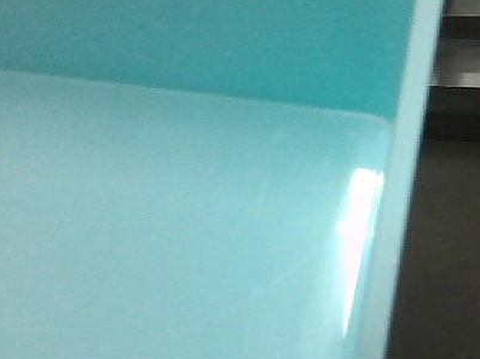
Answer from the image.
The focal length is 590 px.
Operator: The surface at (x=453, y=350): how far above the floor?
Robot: 0.0 cm
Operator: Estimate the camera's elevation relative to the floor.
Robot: 46.7 cm
